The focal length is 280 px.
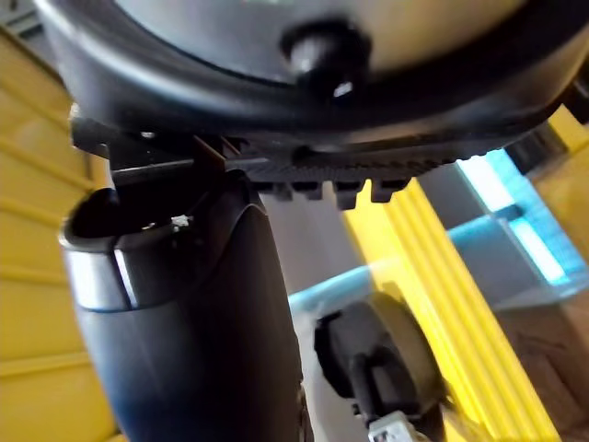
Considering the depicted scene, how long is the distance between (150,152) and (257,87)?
31 millimetres

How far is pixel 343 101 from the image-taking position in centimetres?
5.1

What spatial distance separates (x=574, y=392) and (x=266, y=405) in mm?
578

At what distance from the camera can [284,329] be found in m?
0.083

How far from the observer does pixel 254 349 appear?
2.70 inches

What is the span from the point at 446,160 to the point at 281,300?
59 millimetres

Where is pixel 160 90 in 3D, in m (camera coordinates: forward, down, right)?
(0.049, -0.024, -0.024)

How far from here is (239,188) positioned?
6.9 cm

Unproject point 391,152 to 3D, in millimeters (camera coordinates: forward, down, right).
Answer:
(66, -17, 22)

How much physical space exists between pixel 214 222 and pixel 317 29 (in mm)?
41

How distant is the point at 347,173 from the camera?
81mm

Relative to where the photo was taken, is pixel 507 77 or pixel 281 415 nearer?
pixel 507 77

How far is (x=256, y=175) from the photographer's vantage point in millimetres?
88

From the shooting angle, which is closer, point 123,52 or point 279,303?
point 123,52

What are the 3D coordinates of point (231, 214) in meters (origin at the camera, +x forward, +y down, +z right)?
(0.065, -0.003, -0.016)

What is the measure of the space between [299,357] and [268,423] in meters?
0.023

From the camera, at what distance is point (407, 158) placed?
7.1cm

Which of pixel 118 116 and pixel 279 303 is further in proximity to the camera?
pixel 279 303

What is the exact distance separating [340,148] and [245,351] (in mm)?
52

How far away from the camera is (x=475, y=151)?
2.68 inches

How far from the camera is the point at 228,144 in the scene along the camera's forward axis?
0.065 metres
